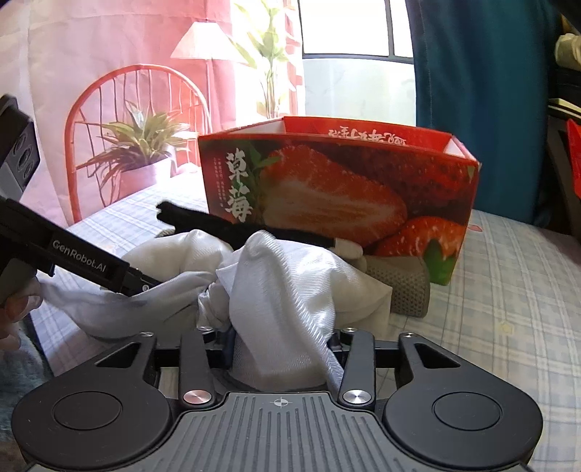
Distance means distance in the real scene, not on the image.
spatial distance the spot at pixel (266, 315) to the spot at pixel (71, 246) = 10 cm
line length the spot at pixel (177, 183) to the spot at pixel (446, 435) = 62 cm
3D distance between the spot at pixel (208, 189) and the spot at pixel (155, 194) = 26 cm
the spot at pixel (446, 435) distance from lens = 4 cm
